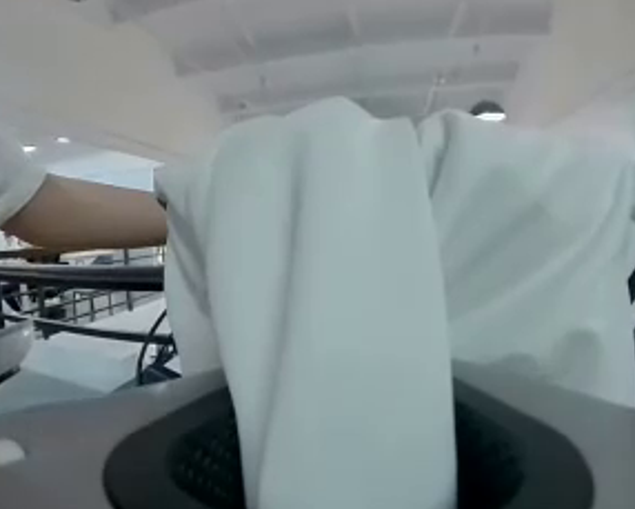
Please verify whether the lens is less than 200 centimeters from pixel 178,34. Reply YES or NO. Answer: NO
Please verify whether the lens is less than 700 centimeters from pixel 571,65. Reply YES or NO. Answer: YES
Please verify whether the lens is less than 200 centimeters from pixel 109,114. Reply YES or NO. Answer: NO
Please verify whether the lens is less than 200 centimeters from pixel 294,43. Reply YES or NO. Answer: NO
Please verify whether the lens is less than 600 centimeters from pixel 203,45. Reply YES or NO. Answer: YES
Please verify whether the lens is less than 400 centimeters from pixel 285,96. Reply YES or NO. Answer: NO
